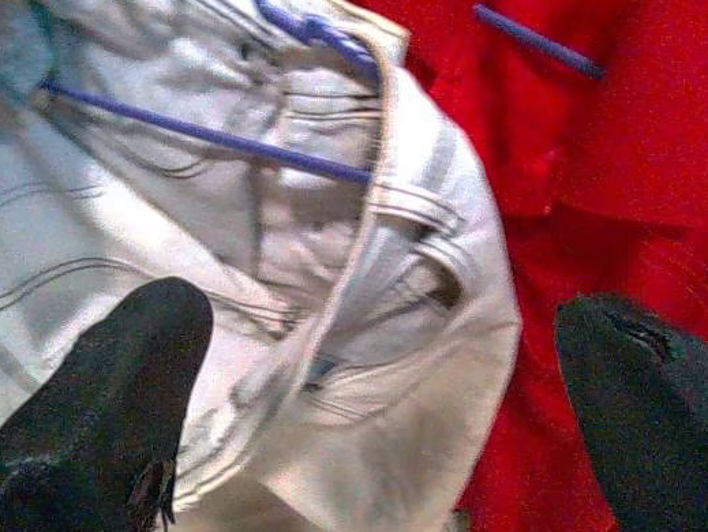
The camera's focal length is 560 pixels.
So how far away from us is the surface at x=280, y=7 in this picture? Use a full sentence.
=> The range from the camera to the surface at x=280, y=7 is 22.9cm.
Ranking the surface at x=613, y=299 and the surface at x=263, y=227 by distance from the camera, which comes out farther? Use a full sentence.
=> When the surface at x=613, y=299 and the surface at x=263, y=227 are compared by camera distance, the farther is the surface at x=263, y=227.
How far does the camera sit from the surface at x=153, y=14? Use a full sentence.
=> Seen from the camera, the surface at x=153, y=14 lies at a depth of 26.7cm.
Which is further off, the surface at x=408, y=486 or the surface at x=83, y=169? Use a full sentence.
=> Of the two, the surface at x=408, y=486 and the surface at x=83, y=169, the farther is the surface at x=408, y=486.
